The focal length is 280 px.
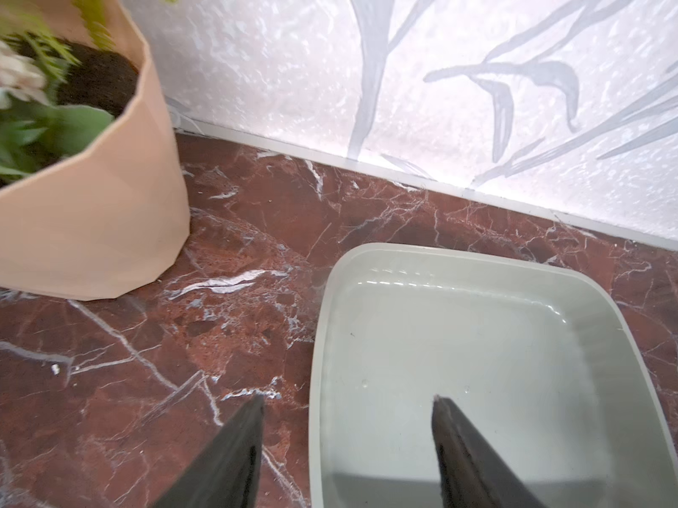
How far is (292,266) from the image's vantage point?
0.343 metres

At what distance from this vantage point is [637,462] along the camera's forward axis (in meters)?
0.288

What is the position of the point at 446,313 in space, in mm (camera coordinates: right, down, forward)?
(134, 68, 348)

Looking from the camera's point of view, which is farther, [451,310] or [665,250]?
[665,250]

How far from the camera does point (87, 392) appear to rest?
0.262 m

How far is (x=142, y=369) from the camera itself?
0.905 ft

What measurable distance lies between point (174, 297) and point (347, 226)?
21.3cm

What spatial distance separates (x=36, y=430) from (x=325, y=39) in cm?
43.6

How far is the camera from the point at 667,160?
378 millimetres

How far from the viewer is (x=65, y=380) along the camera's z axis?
0.863 ft

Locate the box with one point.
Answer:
[470, 352]

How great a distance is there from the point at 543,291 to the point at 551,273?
0.137ft

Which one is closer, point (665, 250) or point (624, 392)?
point (624, 392)

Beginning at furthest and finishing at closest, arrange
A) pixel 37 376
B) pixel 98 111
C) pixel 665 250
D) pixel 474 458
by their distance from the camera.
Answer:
pixel 665 250, pixel 37 376, pixel 98 111, pixel 474 458

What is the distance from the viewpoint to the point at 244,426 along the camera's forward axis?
0.081m

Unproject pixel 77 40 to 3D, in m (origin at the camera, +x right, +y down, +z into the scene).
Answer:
(-0.214, -0.164, 0.238)

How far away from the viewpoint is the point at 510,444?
0.302 m

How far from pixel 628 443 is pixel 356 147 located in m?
0.464
